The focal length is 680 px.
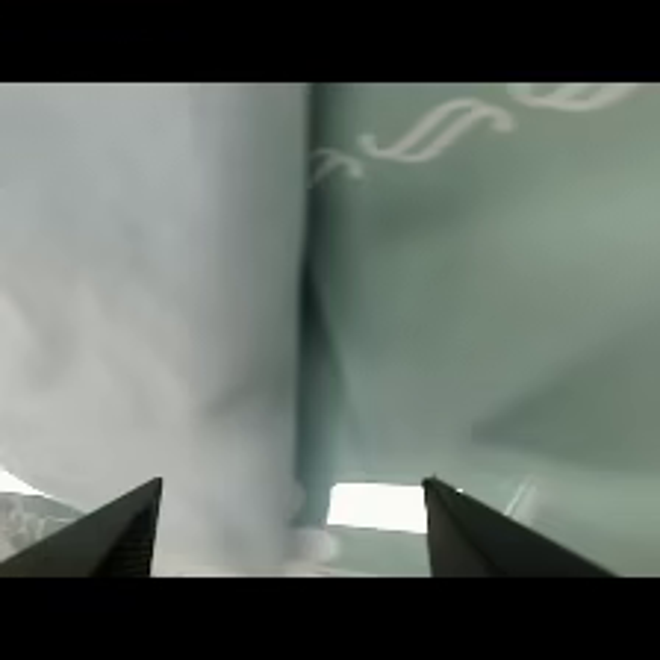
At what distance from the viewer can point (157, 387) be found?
9.14 inches

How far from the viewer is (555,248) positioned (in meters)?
0.140

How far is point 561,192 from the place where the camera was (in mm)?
134

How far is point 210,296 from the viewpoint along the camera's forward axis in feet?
0.652

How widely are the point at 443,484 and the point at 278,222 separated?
0.277 feet

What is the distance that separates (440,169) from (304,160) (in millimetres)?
35

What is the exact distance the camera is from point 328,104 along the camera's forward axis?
15.6 centimetres

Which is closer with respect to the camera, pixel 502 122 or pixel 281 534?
pixel 502 122

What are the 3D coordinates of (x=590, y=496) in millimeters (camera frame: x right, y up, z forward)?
(72, -31, 160)

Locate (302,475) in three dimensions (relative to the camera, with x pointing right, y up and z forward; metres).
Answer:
(0.005, -0.035, 0.218)

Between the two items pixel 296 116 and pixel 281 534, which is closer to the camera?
pixel 296 116

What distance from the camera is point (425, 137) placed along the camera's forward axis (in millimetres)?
146

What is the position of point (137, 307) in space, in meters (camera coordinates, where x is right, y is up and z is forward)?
(-0.049, 0.019, 0.222)

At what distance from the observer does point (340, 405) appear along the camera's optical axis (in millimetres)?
196

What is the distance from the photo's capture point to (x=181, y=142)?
18.1 cm

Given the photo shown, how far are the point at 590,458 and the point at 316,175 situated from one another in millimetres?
93

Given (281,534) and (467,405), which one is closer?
(467,405)

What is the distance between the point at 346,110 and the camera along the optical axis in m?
0.154

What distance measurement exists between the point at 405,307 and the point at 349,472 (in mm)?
61

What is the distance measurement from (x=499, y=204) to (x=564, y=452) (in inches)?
2.38

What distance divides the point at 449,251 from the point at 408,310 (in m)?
0.020
